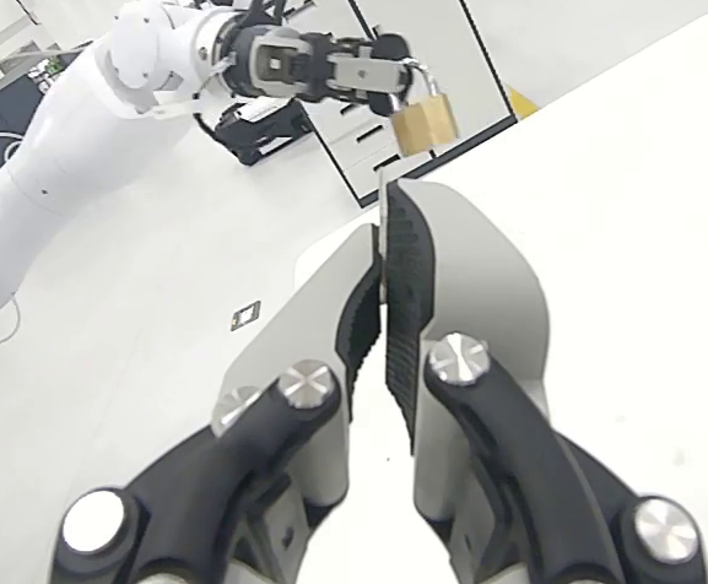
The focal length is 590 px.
Q: What's the depth of the point at 385,468 in this frame? Answer in a sentence.
A: Its depth is about 418 mm.
Q: Answer this for the image: the point at 682,84 closer to the camera than the point at 646,236?
A: no
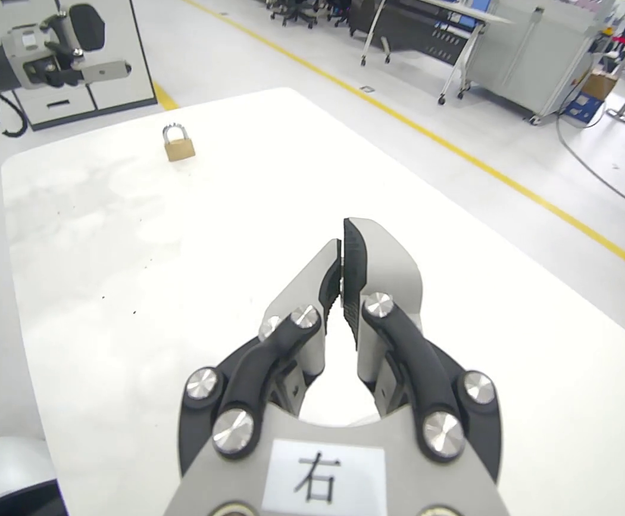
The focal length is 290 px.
Q: What's the depth of the point at 345,183 in this frame? Answer in a sentence.
A: Its depth is about 482 mm.
Q: Answer this for the image: the point at 156,497 closer to the camera than the point at 546,80?
A: yes
